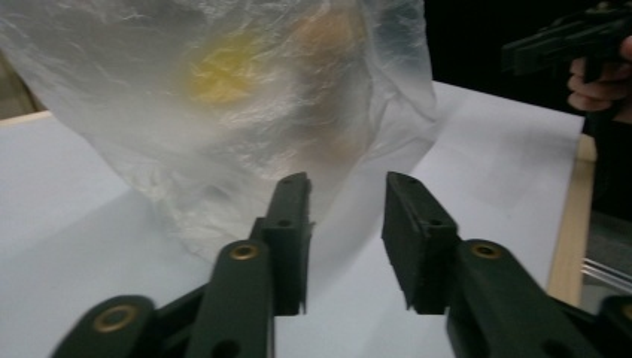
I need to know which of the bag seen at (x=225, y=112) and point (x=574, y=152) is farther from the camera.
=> Looking at the bag seen at (x=225, y=112) and point (x=574, y=152), the one further back is point (x=574, y=152).
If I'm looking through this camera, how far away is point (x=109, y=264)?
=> Point (x=109, y=264) lies at roughly 0.209 m from the camera.
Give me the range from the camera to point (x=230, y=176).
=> Measured from the camera, point (x=230, y=176) is 0.184 m away.
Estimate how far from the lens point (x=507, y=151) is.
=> Along the camera's viewing axis, point (x=507, y=151) is 0.374 m out.
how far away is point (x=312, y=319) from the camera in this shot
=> Point (x=312, y=319) lies at roughly 0.184 m from the camera.
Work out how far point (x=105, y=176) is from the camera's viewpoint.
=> The camera is separated from point (x=105, y=176) by 0.285 m.
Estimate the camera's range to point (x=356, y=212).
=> Measured from the camera, point (x=356, y=212) is 0.266 m away.
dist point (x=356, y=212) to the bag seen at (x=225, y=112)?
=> Measured in 3D, the distance from point (x=356, y=212) to the bag seen at (x=225, y=112) is 0.142 m.
